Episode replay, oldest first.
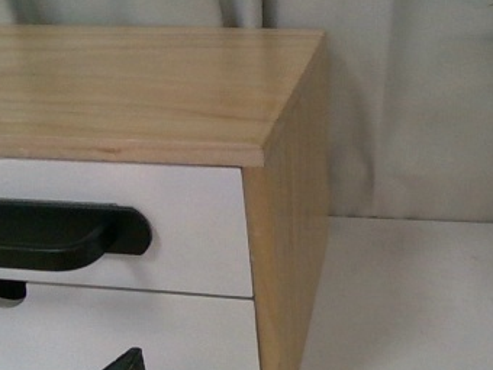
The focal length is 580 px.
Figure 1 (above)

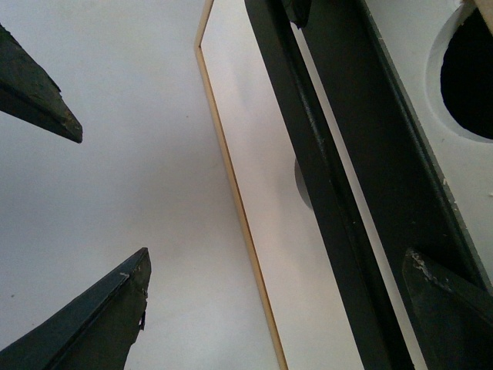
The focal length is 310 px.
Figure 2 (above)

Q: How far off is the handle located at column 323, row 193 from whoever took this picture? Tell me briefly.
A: 3.6 inches, roughly.
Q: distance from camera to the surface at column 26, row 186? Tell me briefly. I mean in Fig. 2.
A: Depth: 8.1 inches.
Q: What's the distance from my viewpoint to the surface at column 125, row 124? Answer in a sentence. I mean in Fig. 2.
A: It's about 9.6 inches away.
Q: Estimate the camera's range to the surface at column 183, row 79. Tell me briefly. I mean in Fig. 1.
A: 15.3 inches or so.
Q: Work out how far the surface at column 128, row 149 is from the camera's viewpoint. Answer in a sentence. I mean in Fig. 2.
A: It's roughly 9.4 inches from the lens.
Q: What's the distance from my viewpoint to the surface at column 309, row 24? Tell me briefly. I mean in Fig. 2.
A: Close to 4.6 inches.
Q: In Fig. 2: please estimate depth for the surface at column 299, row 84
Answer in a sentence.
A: The surface at column 299, row 84 sits about 3.8 inches away.
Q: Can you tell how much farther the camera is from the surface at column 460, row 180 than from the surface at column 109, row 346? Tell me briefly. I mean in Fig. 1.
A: By about 7.9 inches.
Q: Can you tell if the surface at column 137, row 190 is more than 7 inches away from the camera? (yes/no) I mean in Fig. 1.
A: Yes.
